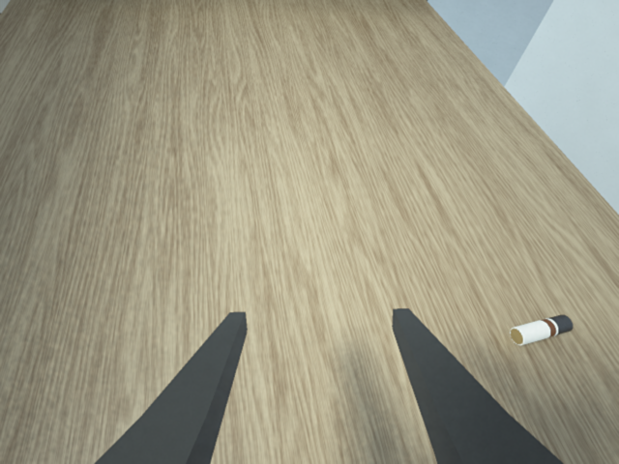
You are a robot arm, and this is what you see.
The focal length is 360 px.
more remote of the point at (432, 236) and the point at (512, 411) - the point at (432, 236)
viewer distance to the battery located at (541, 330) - 288 millimetres
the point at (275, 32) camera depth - 579 millimetres
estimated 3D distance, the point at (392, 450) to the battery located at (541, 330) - 154 millimetres
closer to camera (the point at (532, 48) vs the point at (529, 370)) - the point at (529, 370)
